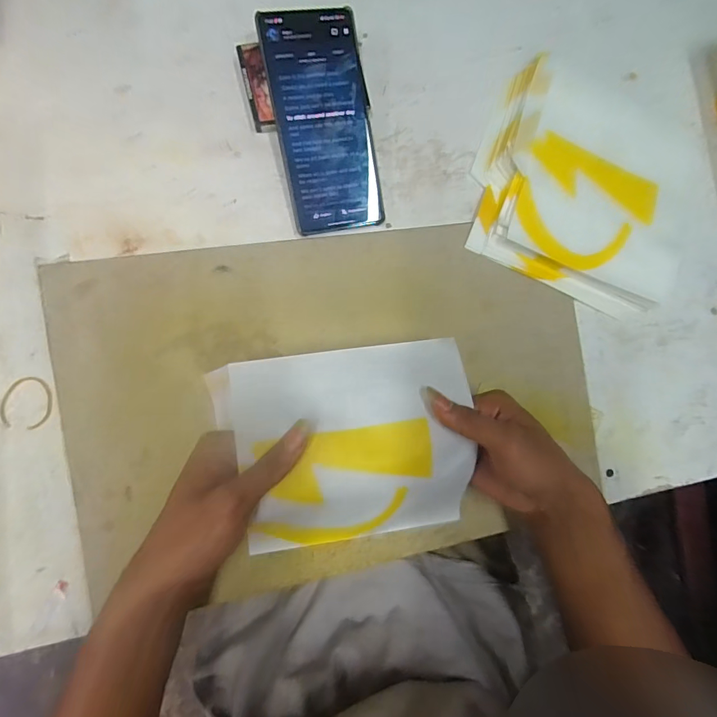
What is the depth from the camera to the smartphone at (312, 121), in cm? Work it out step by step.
Edges: (300, 10), (341, 231)
Physical span parallel to the image plane ≈ 18.2 cm
Apparent span = √((341 - 300)² + (231 - 10)²) = 225 px
Focal length ≈ 410 px
Depth = focal length · physical span / apparent span = 410 · 18.2 / 225 = 33.2 cm
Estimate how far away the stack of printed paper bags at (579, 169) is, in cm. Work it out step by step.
Edges: (482, 142), (686, 237)
Physical span parallel to the image plane ≈ 20.8 cm
Apparent span = √((686 - 482)² + (237 - 142)²) = 225 px
Depth = focal length · physical span / apparent span = 410 · 20.8 / 225 = 37.9 cm
